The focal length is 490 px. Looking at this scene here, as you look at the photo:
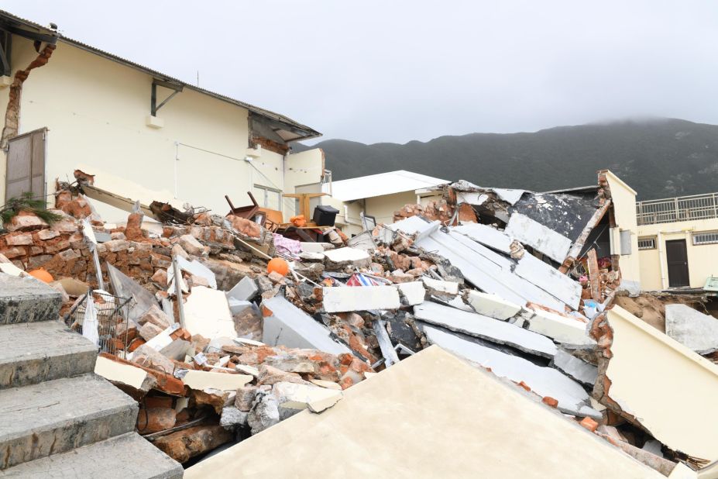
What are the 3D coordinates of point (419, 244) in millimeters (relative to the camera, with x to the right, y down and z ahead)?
(1403, 117, 11352)

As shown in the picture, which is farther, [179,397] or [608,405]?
[608,405]

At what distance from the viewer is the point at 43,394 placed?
6.03ft

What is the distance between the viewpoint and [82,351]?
2.02 meters

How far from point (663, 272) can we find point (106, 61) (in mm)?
20471

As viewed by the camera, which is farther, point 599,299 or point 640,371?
point 599,299

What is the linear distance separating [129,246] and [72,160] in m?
5.54

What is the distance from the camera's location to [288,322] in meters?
5.29

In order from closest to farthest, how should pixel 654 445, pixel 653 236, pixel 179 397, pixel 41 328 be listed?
pixel 41 328 < pixel 179 397 < pixel 654 445 < pixel 653 236

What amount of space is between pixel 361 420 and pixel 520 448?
68 centimetres

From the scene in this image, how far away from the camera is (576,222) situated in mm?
14398

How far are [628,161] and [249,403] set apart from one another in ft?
157

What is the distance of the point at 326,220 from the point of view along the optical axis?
44.3ft

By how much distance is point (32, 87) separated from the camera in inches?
396

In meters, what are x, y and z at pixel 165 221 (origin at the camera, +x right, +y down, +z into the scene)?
(-3.76, -0.35, 9.49)

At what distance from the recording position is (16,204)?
22.2 ft

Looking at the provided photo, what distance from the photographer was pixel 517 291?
1034cm

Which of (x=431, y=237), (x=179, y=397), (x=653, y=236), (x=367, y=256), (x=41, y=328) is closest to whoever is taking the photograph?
(x=41, y=328)

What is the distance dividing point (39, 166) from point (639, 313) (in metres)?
9.78

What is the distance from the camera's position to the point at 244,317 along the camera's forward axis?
564cm

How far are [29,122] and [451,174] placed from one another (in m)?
39.7

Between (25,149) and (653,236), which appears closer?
(25,149)

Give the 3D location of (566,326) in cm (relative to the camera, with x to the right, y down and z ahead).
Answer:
(293, 123, 689)
